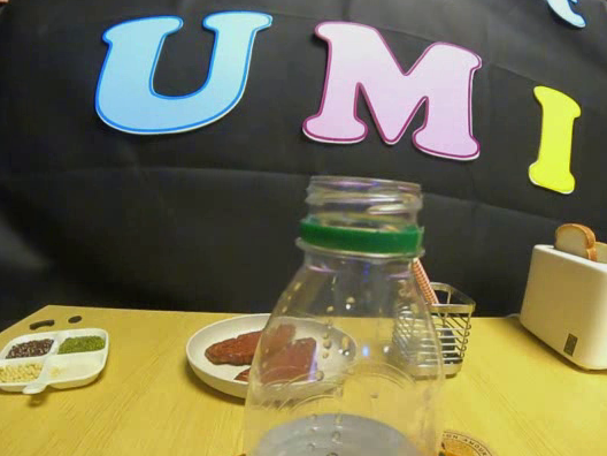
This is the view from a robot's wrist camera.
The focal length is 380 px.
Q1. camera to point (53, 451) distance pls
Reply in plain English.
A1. About 7.7 inches from the camera.

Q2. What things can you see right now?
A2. I can see a clear plastic bottle, a plate with reddish-brown pieces of food, a divided dish, a wire basket, a toaster with bread, and colourful letters on a dark backdrop.

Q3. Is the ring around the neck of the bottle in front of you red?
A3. No, the ring around the bottle's neck is green.

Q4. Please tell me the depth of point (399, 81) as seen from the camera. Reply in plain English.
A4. Roughly 26.3 inches from the viewpoint.

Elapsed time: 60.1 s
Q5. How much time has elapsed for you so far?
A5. 60.1 seconds

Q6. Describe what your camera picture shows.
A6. An open clear bottle stands in the foreground by a light wooden table holding a plate of food, a divided dish, a wire basket and a toaster, with large colourful letters on a black backdrop behind.

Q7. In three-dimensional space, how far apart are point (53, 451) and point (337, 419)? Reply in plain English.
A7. ~10.9 inches

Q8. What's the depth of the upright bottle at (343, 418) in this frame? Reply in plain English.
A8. Close to 3.1 inches.

